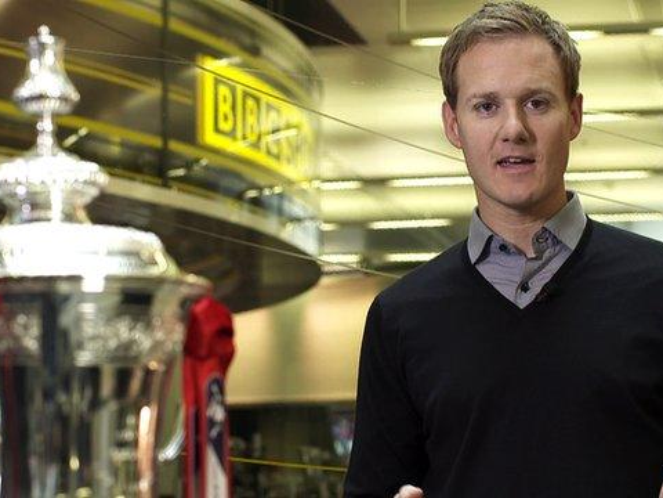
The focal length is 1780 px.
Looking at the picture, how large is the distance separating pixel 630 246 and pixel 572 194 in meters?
0.07

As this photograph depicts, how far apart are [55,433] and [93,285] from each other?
91mm

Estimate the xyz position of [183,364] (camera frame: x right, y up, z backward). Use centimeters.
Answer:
(-10, -7, -114)

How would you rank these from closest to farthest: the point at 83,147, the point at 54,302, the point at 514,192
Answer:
the point at 54,302
the point at 514,192
the point at 83,147

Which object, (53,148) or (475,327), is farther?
(475,327)

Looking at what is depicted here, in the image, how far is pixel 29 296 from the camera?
102 centimetres

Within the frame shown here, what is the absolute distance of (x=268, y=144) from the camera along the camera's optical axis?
4.07 m

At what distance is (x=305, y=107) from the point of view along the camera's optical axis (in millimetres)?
4222

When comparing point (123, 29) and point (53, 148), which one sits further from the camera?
point (123, 29)

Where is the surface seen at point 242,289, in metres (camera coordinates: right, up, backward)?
(-0.20, -0.09, -3.97)

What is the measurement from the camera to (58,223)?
110 cm

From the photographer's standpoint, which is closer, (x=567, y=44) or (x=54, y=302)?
(x=54, y=302)

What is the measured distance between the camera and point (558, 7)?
4.34 meters

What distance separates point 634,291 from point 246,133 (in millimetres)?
2527

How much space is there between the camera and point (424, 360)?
61.9 inches

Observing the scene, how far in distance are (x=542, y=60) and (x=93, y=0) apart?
2517 millimetres

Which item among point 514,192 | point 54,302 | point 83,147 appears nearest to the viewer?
point 54,302

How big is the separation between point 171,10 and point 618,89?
1.15m

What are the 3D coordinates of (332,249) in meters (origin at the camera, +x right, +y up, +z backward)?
(0.00, 0.00, -4.16)

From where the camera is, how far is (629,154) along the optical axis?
4.44m

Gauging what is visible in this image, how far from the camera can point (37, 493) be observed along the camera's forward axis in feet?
3.40

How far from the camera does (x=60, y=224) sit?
1091 millimetres

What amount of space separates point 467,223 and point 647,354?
2785 mm
